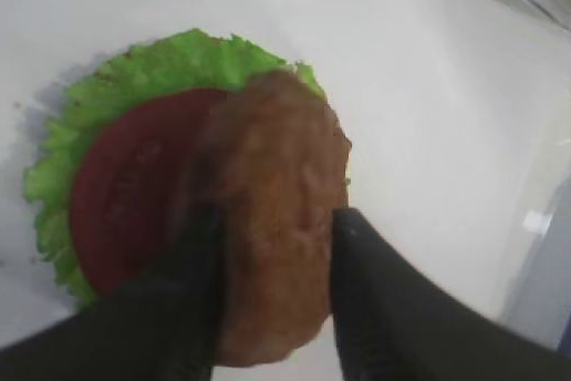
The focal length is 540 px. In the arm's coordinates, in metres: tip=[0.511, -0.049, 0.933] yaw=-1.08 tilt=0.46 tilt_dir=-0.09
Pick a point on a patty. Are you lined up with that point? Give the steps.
Patty: at (274, 166)
Spot straight below the gripper: (281, 285)
Gap right in the image ≈ -0.001 m
Gap up in the image ≈ 0.026 m
Image right, in the arm's axes = (cos(yaw), sin(yaw)) = (cos(-1.08), sin(-1.08)) = (0.471, -0.882)
Image up, in the arm's axes = (-sin(yaw), cos(yaw)) = (0.882, 0.471)
Move = gap right * image right + gap up * image up = -0.001 * (0.471, -0.882) + 0.026 * (0.882, 0.471) = (0.022, 0.013) m
Goal = tip + move = (0.511, -0.049) + (0.022, 0.013) = (0.533, -0.036) m
Distance to move = sqrt(0.022^2 + 0.013^2) = 0.026 m
Lined up (within 0.02 m)? 0.026 >= 0.02, so no
